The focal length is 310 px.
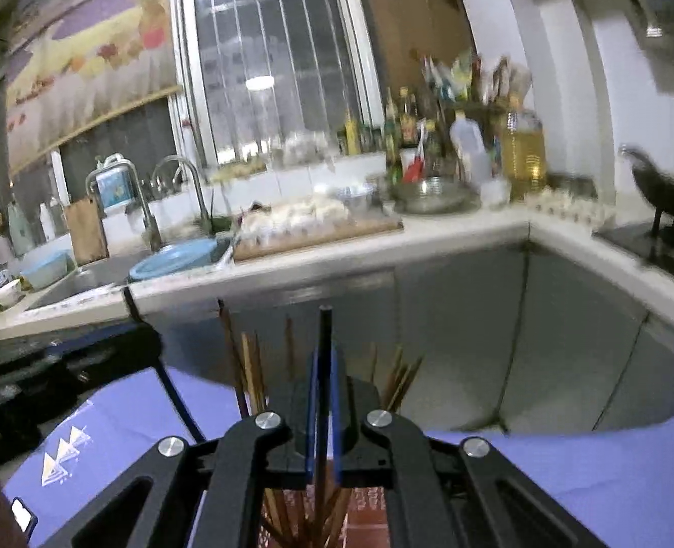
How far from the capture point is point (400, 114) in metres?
1.08

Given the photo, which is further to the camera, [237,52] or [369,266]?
[237,52]

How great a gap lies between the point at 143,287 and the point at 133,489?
70.5 centimetres

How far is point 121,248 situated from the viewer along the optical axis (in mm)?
1038

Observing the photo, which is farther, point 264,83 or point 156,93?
point 264,83

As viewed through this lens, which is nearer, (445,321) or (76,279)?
(445,321)

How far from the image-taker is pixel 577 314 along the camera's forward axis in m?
0.54

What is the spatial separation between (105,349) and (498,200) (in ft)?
3.04

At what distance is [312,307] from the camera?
0.66 meters

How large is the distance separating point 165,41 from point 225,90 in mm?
365

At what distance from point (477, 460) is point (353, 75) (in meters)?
1.35

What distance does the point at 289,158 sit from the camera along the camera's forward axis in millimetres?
1052

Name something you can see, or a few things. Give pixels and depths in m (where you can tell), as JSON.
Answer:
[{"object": "counter", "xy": [423, 236], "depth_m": 0.653}, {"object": "blue basin", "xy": [175, 261]}, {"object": "wooden chopsticks", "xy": [246, 367], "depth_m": 0.219}]

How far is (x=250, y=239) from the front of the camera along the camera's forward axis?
2.363 feet

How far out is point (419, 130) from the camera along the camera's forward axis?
3.403 ft

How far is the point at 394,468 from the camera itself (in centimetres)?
6.2

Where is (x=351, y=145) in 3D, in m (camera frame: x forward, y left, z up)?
(1.080, -0.058, 0.475)

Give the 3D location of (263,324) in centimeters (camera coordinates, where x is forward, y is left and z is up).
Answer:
(65.9, 15.9, -11.0)
